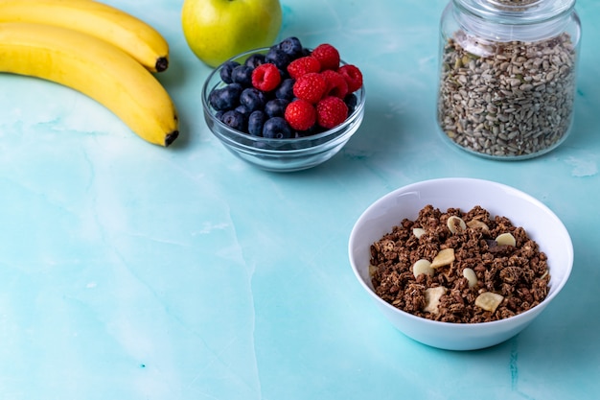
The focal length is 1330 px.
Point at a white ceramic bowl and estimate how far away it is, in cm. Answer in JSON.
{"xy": [463, 200], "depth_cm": 93.5}
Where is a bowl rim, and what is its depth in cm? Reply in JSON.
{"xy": [463, 325], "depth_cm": 81.8}
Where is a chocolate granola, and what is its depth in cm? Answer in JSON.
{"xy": [456, 268], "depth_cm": 86.7}
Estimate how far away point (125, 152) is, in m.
1.046
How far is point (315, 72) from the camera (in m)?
0.987
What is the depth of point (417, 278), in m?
0.865
